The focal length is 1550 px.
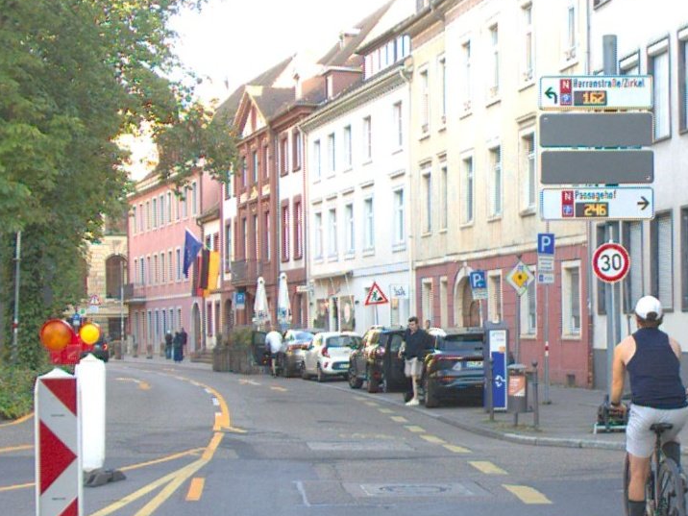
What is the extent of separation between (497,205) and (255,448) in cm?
2631

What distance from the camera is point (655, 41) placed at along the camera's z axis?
108 feet

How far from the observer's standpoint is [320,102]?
69.7 metres

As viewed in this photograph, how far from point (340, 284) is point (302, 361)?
1243 cm

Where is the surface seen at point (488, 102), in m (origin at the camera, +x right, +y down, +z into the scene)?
(4.25, -4.35, 45.65)

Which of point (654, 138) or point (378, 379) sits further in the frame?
point (378, 379)

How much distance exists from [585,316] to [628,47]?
264 inches

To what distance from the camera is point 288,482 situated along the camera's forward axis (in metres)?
15.7

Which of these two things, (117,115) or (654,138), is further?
(117,115)

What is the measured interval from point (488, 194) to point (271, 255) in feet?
106

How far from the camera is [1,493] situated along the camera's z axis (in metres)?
14.7

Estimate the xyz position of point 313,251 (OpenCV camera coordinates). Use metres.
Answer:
(-1.29, -0.27, 68.72)

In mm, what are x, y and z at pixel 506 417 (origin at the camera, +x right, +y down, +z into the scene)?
(2929, 2732, 27697)

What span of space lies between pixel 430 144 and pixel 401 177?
4028 millimetres

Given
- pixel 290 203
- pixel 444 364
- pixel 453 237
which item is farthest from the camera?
pixel 290 203

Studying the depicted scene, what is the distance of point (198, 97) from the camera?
40.2 m

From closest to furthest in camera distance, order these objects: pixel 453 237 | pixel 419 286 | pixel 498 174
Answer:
1. pixel 498 174
2. pixel 453 237
3. pixel 419 286

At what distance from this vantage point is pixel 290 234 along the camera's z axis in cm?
7275

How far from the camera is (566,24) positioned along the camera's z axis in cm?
3952

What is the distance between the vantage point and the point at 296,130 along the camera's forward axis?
71618mm

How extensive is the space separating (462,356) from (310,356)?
18327mm

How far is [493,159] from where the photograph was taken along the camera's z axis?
45710 mm

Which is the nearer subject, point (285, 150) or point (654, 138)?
point (654, 138)
